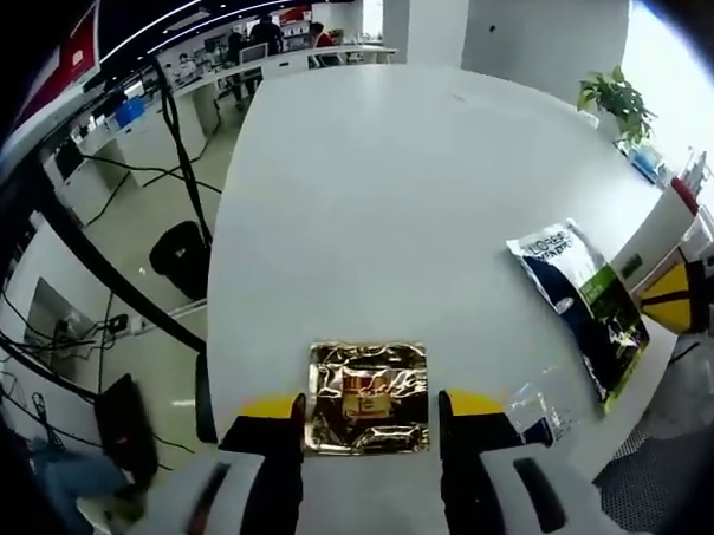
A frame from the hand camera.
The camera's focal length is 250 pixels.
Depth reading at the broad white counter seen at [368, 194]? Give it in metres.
0.21 metres.
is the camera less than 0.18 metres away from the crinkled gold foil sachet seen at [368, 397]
Yep.
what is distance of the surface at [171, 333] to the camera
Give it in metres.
0.43 metres.
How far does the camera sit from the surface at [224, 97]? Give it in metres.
2.91 metres.
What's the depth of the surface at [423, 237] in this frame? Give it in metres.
0.18 metres.
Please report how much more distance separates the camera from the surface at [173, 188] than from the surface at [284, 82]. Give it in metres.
1.08 metres.
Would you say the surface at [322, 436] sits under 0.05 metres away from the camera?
Nope.
